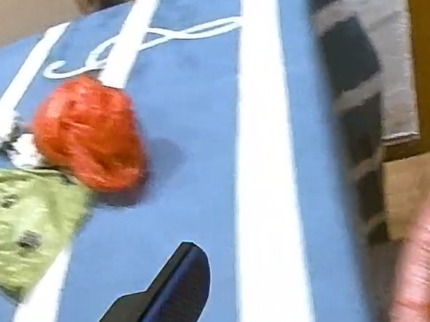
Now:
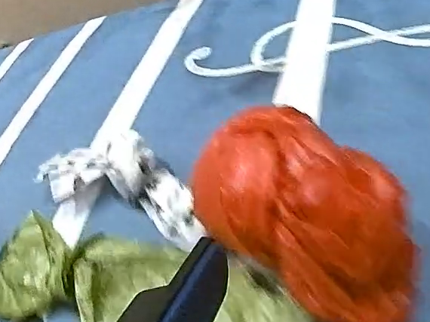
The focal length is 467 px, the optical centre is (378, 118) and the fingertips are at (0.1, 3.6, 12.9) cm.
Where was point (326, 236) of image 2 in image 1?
[86, 129]
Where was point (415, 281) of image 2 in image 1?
[148, 164]
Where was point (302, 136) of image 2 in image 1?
[85, 83]
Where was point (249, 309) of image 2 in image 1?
[58, 196]
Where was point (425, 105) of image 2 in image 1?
[186, 72]
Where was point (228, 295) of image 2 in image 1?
[47, 188]
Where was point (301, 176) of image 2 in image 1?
[77, 100]
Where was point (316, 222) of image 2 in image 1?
[82, 122]
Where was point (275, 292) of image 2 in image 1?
[73, 183]
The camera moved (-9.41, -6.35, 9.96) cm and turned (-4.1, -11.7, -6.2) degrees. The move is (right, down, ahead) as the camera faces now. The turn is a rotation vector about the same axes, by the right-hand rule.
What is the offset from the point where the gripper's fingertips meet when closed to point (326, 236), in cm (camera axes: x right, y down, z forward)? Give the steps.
In image 1: (86, 129)
Lens distortion: large, but it has little effect on this depth
Corrected for the turn = (86, 129) rotated by (4.1, 11.7, 6.2) degrees = (207, 72)
Shift in y = 72 − 236 = -164 px
Pixels from centre = 72 − 118 = -46 px
Depth = (focal length × move down − pixels from centre × move ahead) ÷ shift = (467 × (-6.35) − (-46) × 9.96) ÷ (-164) = (-2965.45 − (-458.16)) ÷ (-164) = -2507.29 ÷ (-164) = 15.3 cm
Right of the camera ≈ -1.8 cm
Down from the camera ≈ 4.0 cm
From the fingertips = (right, down, depth) − fingertips = (-1.8, 4.0, 15.3) − (0.1, 3.6, 12.9) = (-1.9, 0.4, 2.4) cm
If I closed now, would that point be between the fingertips? no
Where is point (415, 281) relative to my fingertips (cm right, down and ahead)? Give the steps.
In image 1: (148, 164)
Lens distortion: large, but it has little effect on this depth
Corrected for the turn = (148, 164) rotated by (4.1, 11.7, 6.2) degrees = (256, 110)
Shift in y = 110 − 281 = -171 px
Pixels from centre = 110 − 118 = -8 px
Depth = (focal length × move down − pixels from centre × move ahead) ÷ shift = (467 × (-6.35) − (-8) × 9.96) ÷ (-171) = (-2965.45 − (-79.68)) ÷ (-171) = -2885.77 ÷ (-171) = 16.9 cm
Right of the camera ≈ 1.4 cm
Down from the camera ≈ 6.2 cm
From the fingertips = (right, down, depth) − fingertips = (1.4, 6.2, 16.9) − (0.1, 3.6, 12.9) = (1.3, 2.6, 4.0) cm
If I closed now, would that point be between the fingertips? no
